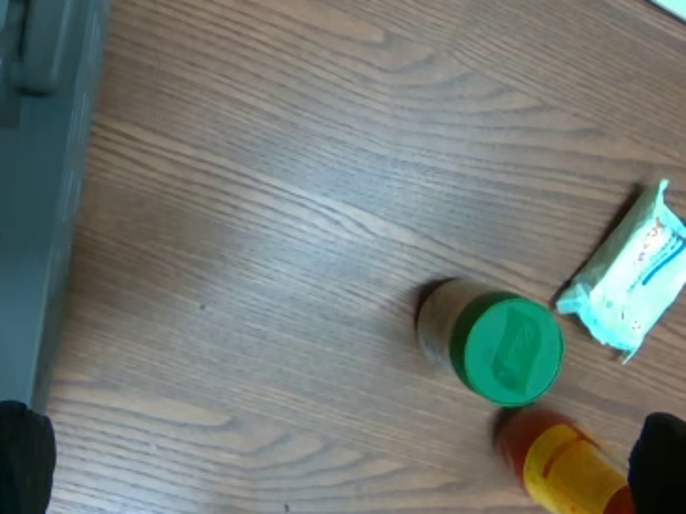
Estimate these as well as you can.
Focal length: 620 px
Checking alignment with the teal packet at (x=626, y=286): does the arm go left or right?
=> right
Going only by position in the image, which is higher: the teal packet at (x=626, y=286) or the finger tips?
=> the teal packet at (x=626, y=286)
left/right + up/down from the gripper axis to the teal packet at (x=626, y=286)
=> right: 20.9 cm; down: 16.4 cm
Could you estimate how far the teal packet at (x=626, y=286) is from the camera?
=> approx. 44.2 cm
